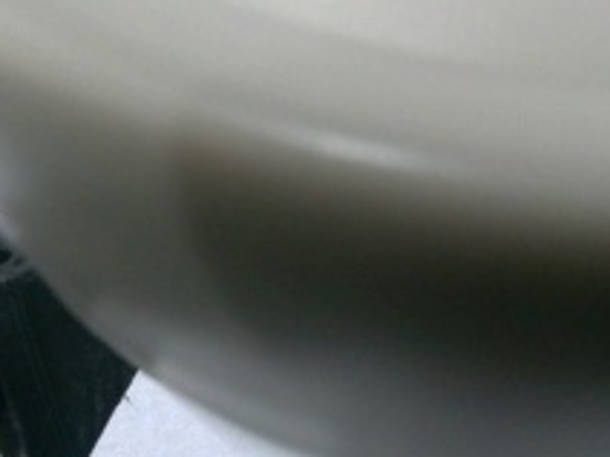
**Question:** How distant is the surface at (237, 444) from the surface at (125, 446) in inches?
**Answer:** 1.2 inches

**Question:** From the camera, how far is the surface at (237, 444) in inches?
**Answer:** 6.9 inches

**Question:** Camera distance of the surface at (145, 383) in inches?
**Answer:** 7.4 inches

